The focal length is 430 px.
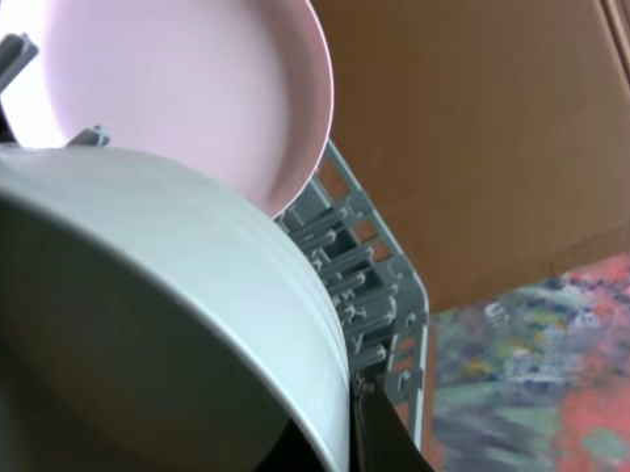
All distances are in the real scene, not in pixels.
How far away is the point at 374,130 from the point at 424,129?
0.079m

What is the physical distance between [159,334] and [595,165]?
0.679 metres

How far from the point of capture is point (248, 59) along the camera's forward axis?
0.875 feet

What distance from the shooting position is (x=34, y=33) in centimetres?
23.1

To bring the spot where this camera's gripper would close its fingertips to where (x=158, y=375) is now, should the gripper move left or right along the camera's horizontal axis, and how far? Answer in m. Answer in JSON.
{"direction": "left", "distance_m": 0.048}

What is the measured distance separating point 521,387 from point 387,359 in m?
0.517

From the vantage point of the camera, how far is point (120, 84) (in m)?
0.259

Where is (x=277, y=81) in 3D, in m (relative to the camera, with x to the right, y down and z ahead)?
(-0.023, -0.097, 0.271)

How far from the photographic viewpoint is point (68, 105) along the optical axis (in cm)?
25.1

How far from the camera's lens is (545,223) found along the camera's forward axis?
65.7 cm

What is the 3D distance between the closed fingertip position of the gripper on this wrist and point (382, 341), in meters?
0.410

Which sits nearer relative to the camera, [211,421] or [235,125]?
[211,421]

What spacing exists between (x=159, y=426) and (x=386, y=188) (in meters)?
0.627

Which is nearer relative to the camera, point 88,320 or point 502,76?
point 88,320

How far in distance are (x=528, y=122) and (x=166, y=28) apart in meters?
0.531

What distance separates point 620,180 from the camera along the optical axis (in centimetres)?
59.7

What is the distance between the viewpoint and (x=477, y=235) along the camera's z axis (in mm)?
699

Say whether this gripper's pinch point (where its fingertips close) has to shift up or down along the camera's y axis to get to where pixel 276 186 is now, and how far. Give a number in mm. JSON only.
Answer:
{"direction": "up", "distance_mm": 66}

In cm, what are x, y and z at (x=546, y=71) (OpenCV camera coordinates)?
(32.2, -22.9, 56.8)

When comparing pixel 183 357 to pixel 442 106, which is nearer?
pixel 183 357

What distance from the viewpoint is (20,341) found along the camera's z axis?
0.119 metres

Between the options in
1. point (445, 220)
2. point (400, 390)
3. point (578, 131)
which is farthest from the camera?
point (445, 220)

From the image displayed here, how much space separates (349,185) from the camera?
0.489 metres

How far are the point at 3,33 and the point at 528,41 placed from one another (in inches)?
22.90

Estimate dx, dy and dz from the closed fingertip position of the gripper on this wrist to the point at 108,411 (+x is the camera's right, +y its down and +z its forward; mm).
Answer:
(-65, 16, 30)

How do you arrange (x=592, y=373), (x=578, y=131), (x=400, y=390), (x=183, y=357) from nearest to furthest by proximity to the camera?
(x=183, y=357)
(x=400, y=390)
(x=578, y=131)
(x=592, y=373)

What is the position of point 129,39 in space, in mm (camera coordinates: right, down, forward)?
(-107, -113, 254)
